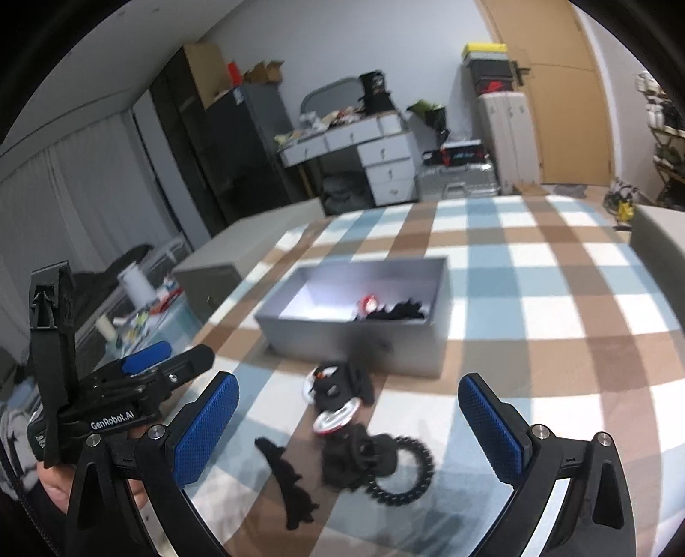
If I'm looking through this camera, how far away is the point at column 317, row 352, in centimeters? Around 25.0 centimeters.
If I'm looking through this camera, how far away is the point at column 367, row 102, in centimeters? Looks like 138.3 centimeters.
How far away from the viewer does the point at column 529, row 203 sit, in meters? It's roughly 0.415 meters from the lens.
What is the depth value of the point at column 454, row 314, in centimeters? Roughly 26.1 centimeters.
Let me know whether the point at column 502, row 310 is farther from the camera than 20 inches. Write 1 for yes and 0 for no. 0
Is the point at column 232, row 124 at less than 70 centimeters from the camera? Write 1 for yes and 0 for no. 0
